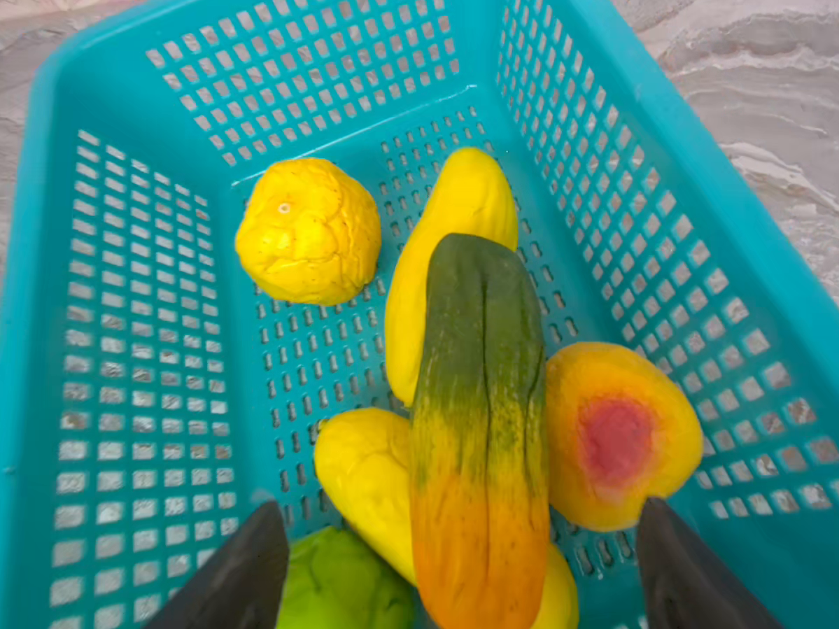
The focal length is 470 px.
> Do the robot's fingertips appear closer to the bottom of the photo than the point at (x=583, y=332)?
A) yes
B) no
A) yes
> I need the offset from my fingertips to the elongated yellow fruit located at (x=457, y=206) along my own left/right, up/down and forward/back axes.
1 millimeter to the right / 4 millimeters up / 166 millimeters forward
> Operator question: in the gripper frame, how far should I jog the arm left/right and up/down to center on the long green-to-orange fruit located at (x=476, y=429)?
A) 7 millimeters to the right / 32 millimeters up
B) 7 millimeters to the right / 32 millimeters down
B) 7 millimeters to the right / 32 millimeters down
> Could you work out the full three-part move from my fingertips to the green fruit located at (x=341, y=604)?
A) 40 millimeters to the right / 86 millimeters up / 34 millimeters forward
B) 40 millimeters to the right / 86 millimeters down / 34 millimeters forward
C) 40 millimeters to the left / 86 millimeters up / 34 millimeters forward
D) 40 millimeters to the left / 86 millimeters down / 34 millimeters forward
D) 40 millimeters to the left / 86 millimeters down / 34 millimeters forward
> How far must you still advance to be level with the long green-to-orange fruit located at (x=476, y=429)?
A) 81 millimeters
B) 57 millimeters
B) 57 millimeters
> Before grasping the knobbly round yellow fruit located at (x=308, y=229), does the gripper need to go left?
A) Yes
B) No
A) Yes
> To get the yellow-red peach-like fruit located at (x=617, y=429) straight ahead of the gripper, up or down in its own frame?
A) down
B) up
A) down
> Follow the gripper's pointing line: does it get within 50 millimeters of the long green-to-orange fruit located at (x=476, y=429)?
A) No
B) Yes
B) Yes
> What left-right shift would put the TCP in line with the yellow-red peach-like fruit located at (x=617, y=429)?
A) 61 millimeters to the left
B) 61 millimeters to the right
B) 61 millimeters to the right
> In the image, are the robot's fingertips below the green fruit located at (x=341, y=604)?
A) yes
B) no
B) no
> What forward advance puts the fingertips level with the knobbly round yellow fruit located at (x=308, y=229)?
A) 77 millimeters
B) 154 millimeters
B) 154 millimeters
